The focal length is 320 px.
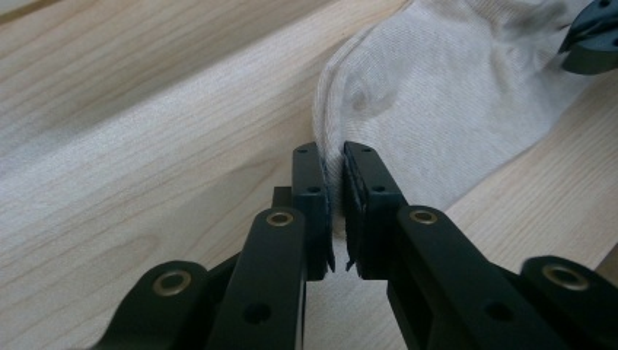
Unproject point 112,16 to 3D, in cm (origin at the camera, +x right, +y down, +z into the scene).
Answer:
(-7.0, -5.6, 11.1)

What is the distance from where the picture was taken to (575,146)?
158 mm

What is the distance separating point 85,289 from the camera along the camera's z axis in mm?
98

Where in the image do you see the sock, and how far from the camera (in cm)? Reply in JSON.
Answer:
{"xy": [451, 94], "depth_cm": 12.9}

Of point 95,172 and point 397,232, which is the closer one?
point 397,232

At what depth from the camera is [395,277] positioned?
0.076 metres

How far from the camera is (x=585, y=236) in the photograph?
0.495ft

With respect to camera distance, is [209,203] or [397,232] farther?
[209,203]

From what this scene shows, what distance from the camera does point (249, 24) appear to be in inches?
4.88

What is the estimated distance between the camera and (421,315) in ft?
0.213

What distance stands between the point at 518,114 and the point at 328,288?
114 millimetres

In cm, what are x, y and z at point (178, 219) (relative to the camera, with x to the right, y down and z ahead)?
(-4.4, 1.5, 10.7)

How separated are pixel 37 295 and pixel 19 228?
0.021m

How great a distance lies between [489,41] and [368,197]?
11.3 cm

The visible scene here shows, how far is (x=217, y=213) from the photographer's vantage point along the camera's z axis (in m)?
0.111

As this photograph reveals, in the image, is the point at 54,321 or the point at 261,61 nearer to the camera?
the point at 54,321

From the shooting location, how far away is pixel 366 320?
0.389ft

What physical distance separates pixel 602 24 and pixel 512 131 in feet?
0.154
